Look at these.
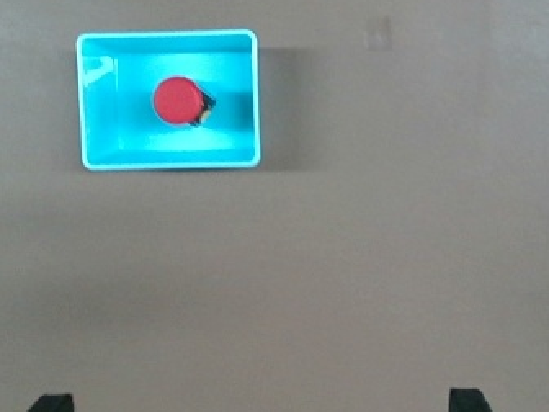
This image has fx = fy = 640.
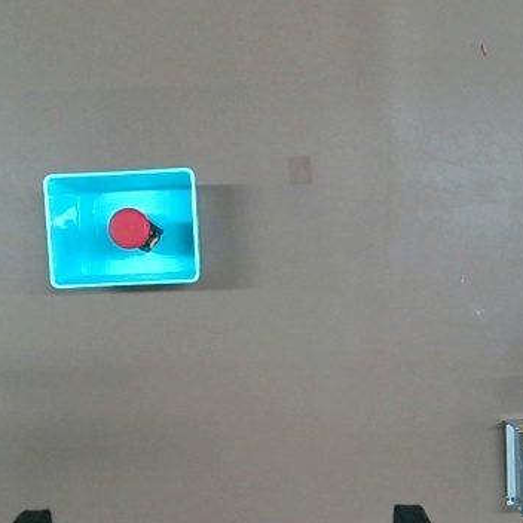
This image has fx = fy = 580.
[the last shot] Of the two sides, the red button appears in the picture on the left.
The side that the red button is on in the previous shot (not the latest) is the left.
